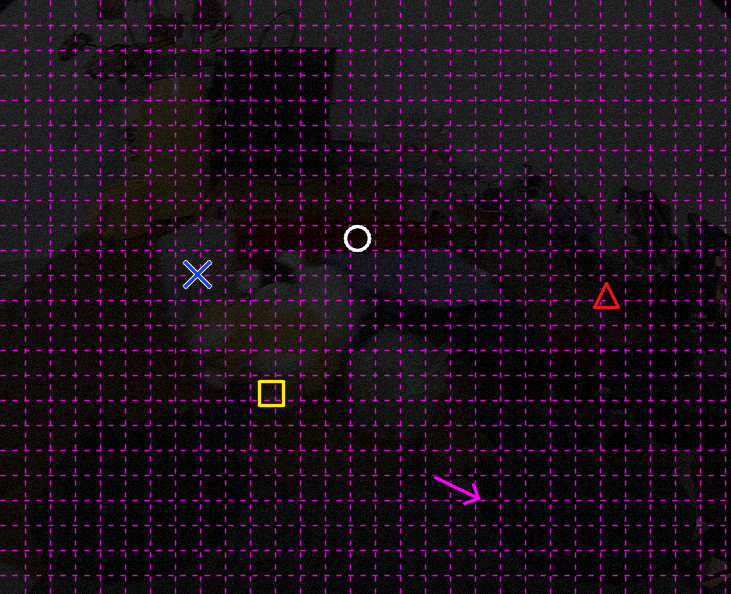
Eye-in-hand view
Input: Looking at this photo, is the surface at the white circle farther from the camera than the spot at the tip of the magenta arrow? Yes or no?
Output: Yes
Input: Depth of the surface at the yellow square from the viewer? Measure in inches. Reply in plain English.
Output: From the viewpoint of this photo, the surface at the yellow square is 7.5 in away.
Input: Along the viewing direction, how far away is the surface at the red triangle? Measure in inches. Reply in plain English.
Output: The distance between the camera and the surface at the red triangle comes out to 17.0 in.
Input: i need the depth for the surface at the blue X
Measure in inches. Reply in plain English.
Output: Relative to the camera, the surface at the blue X sits at a depth of 9.0 in.
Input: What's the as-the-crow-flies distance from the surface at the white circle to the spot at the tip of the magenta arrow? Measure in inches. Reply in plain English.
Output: The spot at the tip of the magenta arrow lies at a distance from the surface at the white circle of about 12.2 in.
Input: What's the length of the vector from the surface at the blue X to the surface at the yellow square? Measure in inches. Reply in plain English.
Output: From the surface at the blue X to the surface at the yellow square it is 4.3 in.
